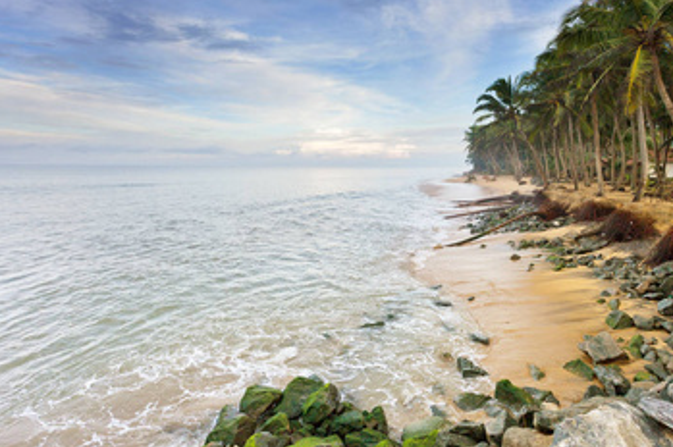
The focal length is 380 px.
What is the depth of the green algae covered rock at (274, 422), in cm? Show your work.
Endpoints: (261, 427), (290, 427)
True span ≈ 37.0 cm
Apparent span = 290 − 261 = 29 px
Depth = focal length × true span ÷ apparent span = 380 × 37.0 ÷ 29 = 484.8 cm
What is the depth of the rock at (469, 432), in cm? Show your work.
Endpoints: (448, 430), (486, 436)
True span ≈ 39.6 cm
Apparent span = √((486 − 448)² + (436 − 430)²) = 38 px
Depth = focal length × true span ÷ apparent span = 380 × 39.6 ÷ 38 = 396.0 cm
